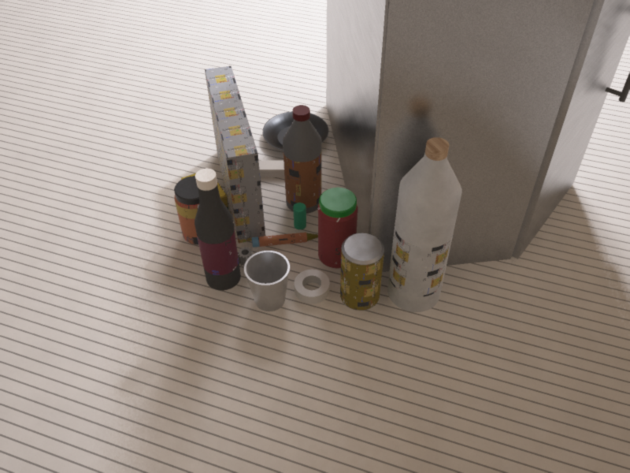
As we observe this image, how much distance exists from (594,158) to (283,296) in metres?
0.734

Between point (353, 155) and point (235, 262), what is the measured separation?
0.914 feet

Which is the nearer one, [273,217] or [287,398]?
[287,398]

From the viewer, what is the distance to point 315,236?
1.143 meters

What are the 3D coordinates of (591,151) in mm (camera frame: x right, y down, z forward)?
(576, -177, 1322)

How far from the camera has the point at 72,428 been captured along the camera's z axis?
0.902 metres

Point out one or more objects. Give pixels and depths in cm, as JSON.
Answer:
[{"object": "bottle", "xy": [302, 162], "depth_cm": 111.0}, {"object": "cup", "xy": [268, 273], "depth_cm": 105.2}]

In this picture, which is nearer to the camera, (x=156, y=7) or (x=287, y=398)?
(x=287, y=398)

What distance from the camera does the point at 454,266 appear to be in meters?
1.106

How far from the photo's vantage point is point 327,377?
0.956 metres

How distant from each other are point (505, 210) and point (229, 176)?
0.452 m

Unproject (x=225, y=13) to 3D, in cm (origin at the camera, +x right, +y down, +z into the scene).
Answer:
(-24.7, -61.5, 175.2)

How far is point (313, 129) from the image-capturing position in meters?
1.095

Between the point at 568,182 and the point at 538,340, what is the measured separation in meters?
0.348

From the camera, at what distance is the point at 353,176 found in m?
1.126

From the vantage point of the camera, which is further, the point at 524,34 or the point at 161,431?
the point at 161,431

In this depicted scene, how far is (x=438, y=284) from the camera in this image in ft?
3.302

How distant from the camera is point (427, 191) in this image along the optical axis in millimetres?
864
